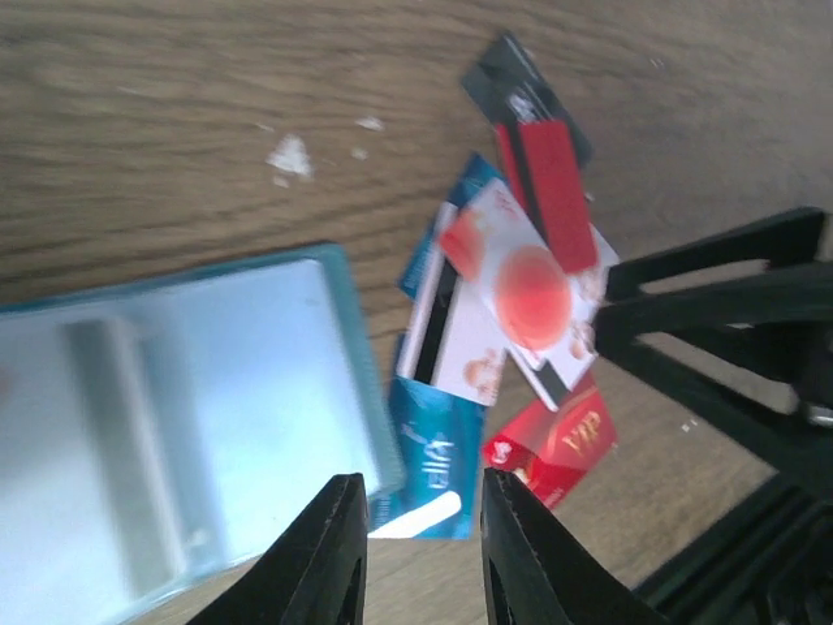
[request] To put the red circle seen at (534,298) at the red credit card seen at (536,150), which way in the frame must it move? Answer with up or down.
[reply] up
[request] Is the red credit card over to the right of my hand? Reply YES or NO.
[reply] YES
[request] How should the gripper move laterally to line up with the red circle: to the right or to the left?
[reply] right
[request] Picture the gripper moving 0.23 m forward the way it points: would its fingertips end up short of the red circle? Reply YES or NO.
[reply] NO
